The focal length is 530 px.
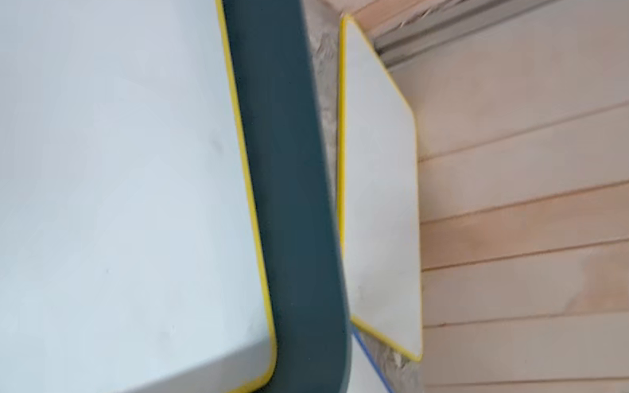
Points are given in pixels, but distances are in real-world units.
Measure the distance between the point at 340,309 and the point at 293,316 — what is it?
0.03m

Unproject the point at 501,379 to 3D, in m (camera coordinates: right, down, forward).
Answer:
(0.211, 0.207, 0.696)

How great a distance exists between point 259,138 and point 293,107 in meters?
0.03

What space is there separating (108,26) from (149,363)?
14.7 cm

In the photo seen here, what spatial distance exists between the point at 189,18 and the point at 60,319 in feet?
0.60

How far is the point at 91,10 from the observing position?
0.784 feet

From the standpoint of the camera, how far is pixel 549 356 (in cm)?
67.9

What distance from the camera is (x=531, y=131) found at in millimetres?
701

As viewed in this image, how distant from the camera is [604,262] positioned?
66.8 cm

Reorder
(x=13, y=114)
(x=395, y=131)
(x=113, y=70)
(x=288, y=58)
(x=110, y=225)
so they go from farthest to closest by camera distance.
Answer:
(x=395, y=131)
(x=288, y=58)
(x=113, y=70)
(x=110, y=225)
(x=13, y=114)

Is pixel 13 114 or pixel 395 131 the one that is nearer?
pixel 13 114

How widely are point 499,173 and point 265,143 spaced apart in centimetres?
44.7

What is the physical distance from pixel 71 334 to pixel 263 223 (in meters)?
0.15

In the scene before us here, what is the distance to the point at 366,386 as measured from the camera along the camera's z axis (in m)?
0.49

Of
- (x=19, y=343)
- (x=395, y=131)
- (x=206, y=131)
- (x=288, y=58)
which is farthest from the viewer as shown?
(x=395, y=131)

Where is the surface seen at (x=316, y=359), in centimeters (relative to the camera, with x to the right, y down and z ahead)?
(0.0, 8.5, 30.0)

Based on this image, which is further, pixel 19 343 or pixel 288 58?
pixel 288 58

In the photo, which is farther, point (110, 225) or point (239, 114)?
point (239, 114)

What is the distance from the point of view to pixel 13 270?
173mm

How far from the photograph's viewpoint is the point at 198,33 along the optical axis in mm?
312

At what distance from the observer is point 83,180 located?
214mm

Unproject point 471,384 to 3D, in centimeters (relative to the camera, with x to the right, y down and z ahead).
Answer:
(18.3, 21.8, 70.8)

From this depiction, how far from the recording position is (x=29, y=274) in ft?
0.59
